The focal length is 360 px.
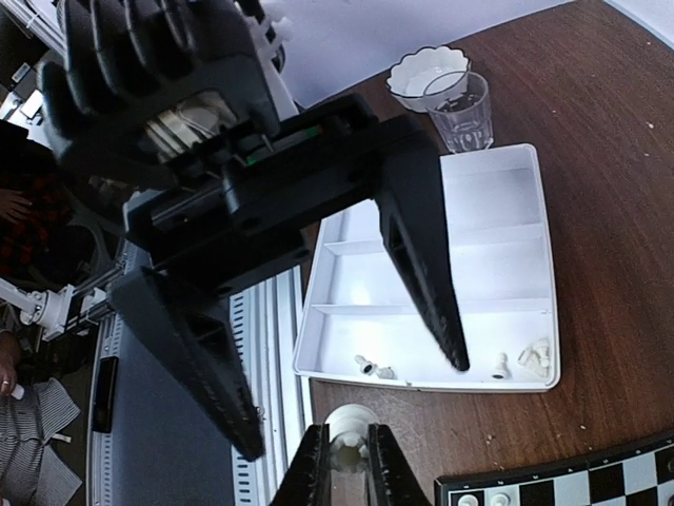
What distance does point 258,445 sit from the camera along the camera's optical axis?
119 mm

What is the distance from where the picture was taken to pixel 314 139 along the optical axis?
0.114 meters

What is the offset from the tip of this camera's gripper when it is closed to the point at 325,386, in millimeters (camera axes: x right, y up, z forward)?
(-21, -101, 299)

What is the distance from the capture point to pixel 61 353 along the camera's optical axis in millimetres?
826

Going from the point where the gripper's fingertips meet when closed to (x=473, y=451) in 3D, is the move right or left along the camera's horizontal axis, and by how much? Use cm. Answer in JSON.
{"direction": "right", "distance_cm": 12.2}

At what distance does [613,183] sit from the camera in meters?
0.330

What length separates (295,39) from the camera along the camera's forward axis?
608mm

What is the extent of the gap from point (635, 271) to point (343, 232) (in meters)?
0.361

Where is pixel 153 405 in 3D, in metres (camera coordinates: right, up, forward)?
(-0.315, -0.258, 0.501)

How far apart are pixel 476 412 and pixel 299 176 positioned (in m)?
0.299

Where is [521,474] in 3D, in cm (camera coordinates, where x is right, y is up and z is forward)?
(15.6, -19.5, 24.2)

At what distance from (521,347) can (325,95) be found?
0.629 meters

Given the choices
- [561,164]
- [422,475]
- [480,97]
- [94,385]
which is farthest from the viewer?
[94,385]

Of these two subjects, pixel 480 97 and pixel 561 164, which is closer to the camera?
pixel 561 164

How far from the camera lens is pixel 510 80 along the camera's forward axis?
0.473 m

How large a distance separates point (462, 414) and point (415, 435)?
0.052 metres

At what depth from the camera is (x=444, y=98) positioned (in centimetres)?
44.8

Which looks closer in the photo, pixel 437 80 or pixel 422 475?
pixel 422 475

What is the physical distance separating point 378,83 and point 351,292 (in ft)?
1.359

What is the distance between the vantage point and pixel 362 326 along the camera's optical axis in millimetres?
402

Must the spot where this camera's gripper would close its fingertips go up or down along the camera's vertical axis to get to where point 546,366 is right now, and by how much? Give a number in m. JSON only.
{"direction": "down", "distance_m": 0.052}

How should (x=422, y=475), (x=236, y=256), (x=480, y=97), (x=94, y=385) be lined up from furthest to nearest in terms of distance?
(x=94, y=385)
(x=480, y=97)
(x=422, y=475)
(x=236, y=256)

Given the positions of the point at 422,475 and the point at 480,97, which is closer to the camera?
the point at 422,475

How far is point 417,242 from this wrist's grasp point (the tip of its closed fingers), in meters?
0.064

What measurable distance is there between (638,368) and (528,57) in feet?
1.610

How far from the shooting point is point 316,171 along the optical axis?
0.363 feet

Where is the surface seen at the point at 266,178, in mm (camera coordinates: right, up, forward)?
(-24, 23, 112)
